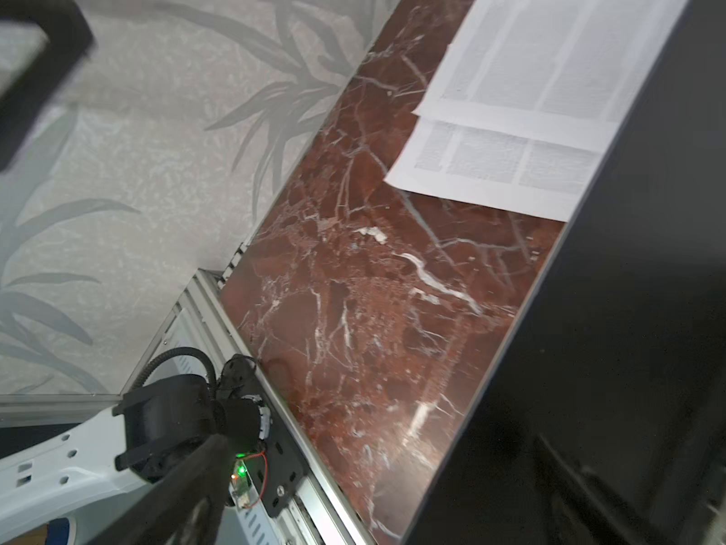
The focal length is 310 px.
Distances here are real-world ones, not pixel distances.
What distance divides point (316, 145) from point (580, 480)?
1.722ft

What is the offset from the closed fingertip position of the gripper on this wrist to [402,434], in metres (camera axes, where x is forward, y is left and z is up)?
(0.214, -0.037, -0.102)

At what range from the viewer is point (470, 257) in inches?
12.58

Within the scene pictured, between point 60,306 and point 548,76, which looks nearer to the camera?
point 548,76

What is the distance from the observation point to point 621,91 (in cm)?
28.6

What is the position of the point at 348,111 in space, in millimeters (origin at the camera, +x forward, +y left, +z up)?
(496, 22, 241)

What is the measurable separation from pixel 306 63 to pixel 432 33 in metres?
0.22

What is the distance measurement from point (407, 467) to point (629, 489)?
0.20 m

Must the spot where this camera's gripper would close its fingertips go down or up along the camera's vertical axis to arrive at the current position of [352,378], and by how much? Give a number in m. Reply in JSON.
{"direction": "down", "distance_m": 0.064}

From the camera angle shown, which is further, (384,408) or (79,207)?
(79,207)

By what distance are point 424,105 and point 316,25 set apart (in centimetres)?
26.7

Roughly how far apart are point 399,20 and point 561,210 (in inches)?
16.07

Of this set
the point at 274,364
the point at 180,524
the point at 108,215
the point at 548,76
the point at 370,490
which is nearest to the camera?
the point at 180,524

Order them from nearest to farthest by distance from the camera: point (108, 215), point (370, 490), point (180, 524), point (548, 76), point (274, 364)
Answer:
point (180, 524)
point (370, 490)
point (548, 76)
point (274, 364)
point (108, 215)

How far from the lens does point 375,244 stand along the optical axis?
0.39 m

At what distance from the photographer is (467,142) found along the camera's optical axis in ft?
1.19

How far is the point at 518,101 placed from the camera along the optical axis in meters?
0.34

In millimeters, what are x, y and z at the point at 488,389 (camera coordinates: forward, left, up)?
(83, -35, -30)

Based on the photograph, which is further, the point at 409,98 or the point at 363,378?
the point at 409,98

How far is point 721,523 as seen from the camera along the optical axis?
182 millimetres

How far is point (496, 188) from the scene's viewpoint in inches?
12.73

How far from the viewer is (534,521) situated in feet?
0.33

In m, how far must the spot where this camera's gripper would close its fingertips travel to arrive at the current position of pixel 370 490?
0.27

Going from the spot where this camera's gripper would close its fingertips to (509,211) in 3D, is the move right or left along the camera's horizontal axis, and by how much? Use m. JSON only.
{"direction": "right", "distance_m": 0.149}

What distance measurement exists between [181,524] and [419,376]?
26.4 cm

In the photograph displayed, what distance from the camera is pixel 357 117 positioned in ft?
1.58

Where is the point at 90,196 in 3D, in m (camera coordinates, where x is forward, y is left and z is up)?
(0.458, 0.389, 0.102)
